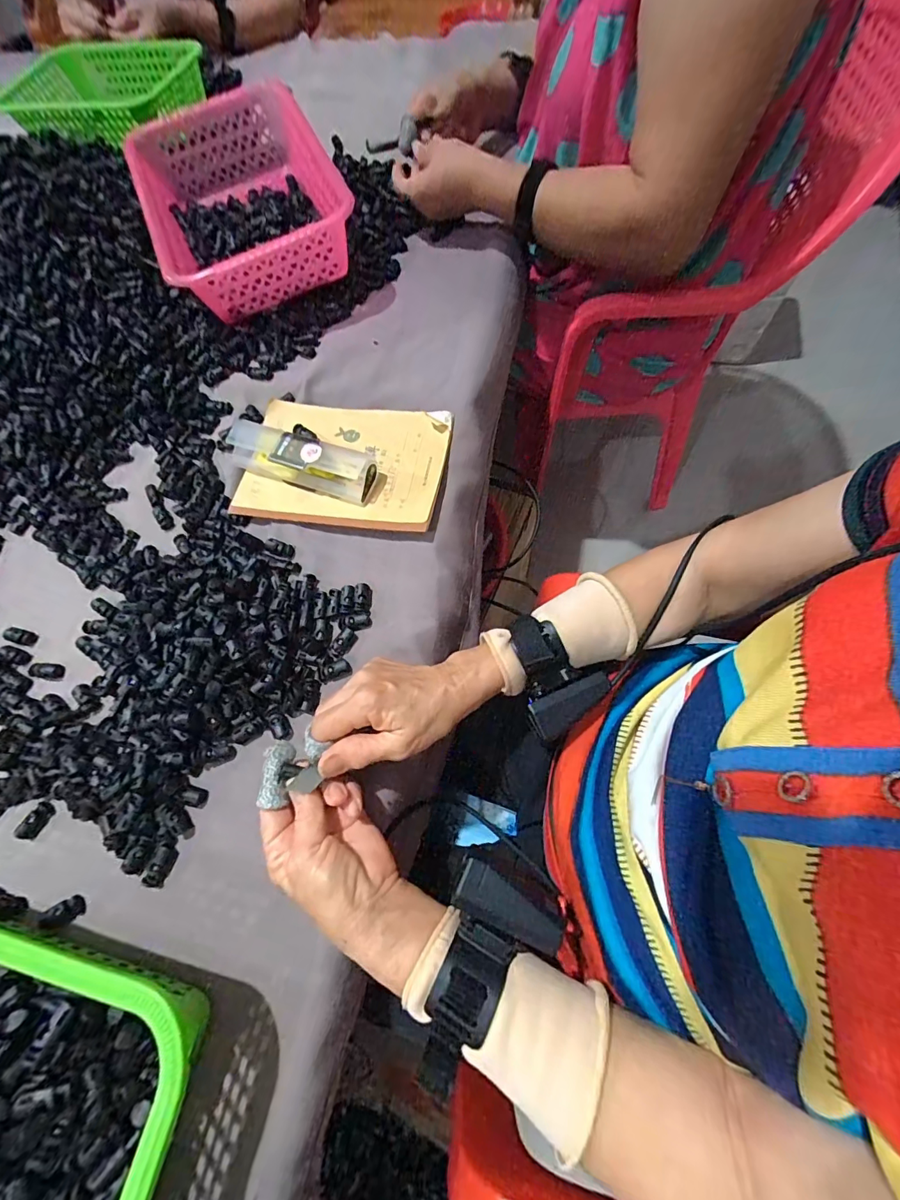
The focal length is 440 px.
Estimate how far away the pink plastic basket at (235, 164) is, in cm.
52.1
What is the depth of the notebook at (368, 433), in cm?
45.0
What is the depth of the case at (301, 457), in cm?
44.1
